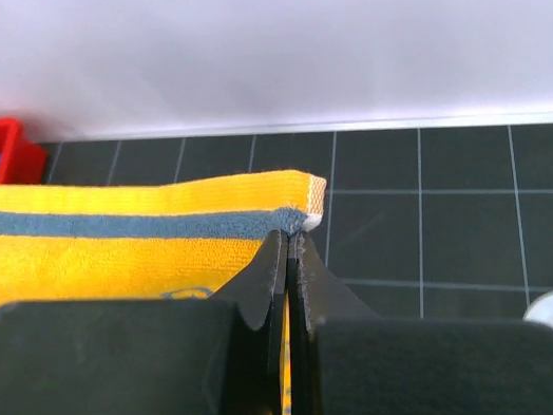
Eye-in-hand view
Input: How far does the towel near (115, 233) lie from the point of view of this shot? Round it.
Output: 0.18 metres.
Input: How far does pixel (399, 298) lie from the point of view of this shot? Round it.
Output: 0.44 metres.
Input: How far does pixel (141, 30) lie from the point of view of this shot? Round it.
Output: 0.42 metres.
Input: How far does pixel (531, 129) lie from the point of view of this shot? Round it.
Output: 0.46 metres.
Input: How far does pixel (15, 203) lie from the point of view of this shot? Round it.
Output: 0.20 metres.
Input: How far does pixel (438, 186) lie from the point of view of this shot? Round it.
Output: 0.47 metres.
